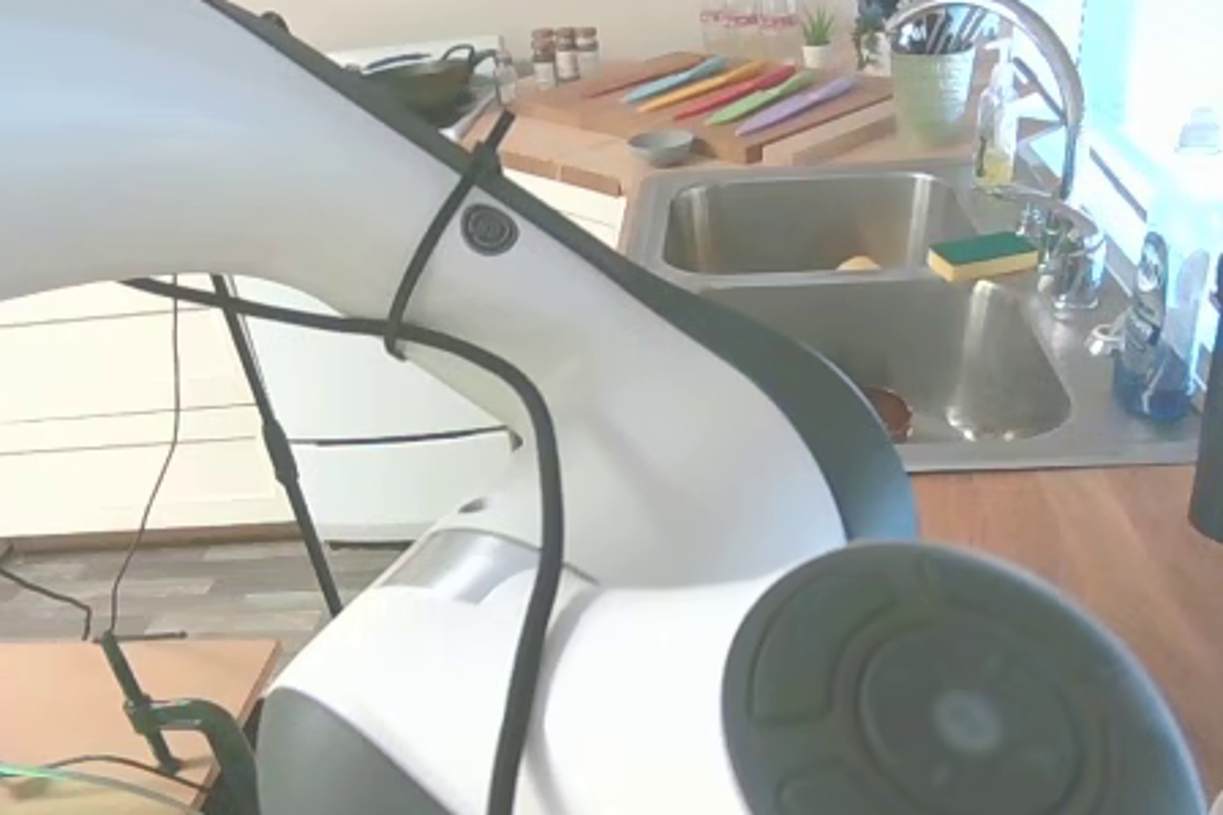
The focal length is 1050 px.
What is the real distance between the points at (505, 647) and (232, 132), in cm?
15.2
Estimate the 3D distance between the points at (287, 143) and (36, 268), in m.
0.069
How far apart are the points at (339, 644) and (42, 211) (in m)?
0.131
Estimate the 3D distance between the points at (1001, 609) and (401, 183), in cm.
18.2
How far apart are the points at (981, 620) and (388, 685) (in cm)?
10.3
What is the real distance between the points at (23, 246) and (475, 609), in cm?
15.0
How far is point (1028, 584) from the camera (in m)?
0.166
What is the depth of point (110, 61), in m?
0.238
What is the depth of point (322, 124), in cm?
26.3
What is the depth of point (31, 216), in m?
0.246
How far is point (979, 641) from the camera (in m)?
0.155
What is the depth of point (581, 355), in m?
0.270
